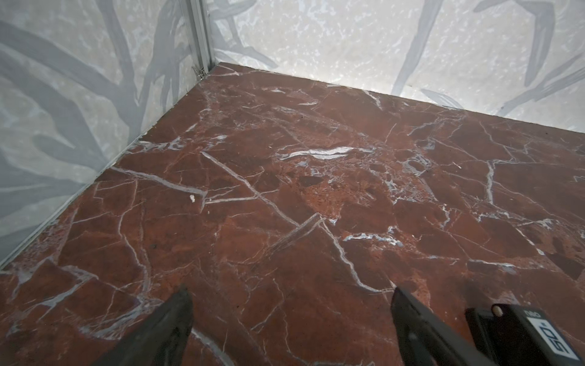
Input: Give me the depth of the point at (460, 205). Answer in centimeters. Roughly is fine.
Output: roughly 23 centimeters
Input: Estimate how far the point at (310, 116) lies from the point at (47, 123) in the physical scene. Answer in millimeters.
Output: roughly 297 millimeters
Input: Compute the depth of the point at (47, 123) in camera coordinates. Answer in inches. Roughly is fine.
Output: roughly 8 inches
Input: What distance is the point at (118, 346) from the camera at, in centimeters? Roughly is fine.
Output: roughly 6 centimeters
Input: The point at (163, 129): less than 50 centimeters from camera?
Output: yes
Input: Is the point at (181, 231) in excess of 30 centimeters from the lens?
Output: no
